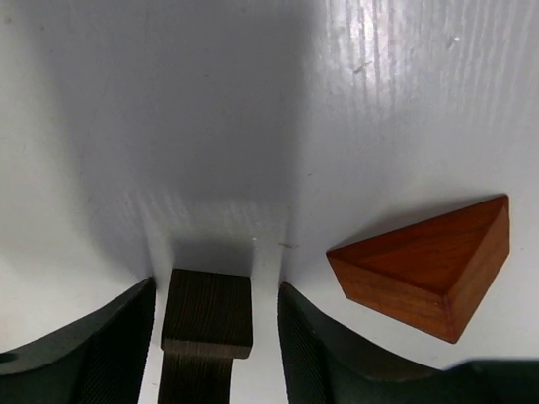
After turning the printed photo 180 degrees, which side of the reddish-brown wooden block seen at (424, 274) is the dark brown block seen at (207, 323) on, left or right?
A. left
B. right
B
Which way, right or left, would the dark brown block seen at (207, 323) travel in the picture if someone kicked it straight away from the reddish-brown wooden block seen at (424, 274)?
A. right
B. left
B
